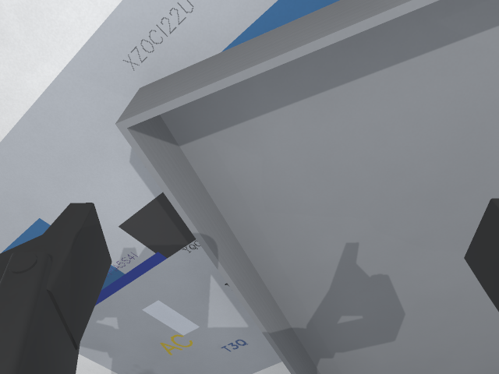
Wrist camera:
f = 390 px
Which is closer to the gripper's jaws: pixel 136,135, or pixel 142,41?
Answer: Between pixel 136,135 and pixel 142,41, the end effector is closest to pixel 136,135.
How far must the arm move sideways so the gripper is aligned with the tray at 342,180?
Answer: The side offset from the fingertips to the tray works out to 1.2 inches right.
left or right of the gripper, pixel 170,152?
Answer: The lateral correction needed for pixel 170,152 is to the left.
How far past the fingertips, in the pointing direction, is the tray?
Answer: In the pointing direction, the distance still to close between the jaws and the tray is 2.5 inches.
